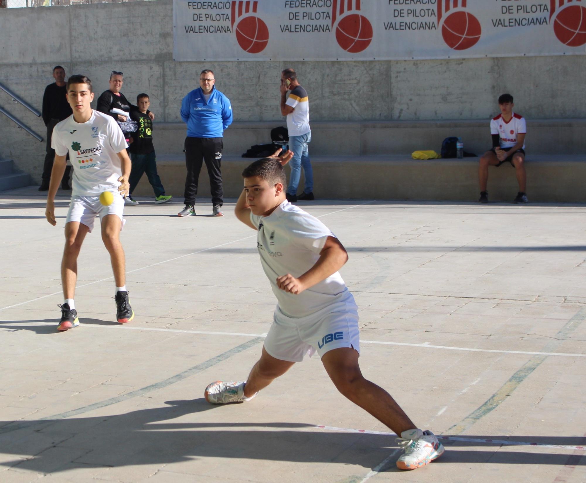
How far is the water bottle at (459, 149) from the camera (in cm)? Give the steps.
Edges: (459, 138), (459, 158)
Physical span: about 35.2 cm
Span in pixels = 158 - 138 = 20 px
Focal length: about 790 px
Depth = focal length * physical span / span in pixels = 790 * 35.2 / 20 = 1390.4 cm
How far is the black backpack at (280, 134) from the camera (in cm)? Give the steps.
Edges: (270, 134), (288, 134)
Physical span: about 33.4 cm
Span in pixels = 288 - 270 = 18 px
Depth = focal length * physical span / span in pixels = 790 * 33.4 / 18 = 1465.9 cm
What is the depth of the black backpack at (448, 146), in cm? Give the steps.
Edges: (449, 136), (449, 158)
Physical span: about 37.8 cm
Span in pixels = 158 - 136 = 22 px
Depth = focal length * physical span / span in pixels = 790 * 37.8 / 22 = 1357.4 cm
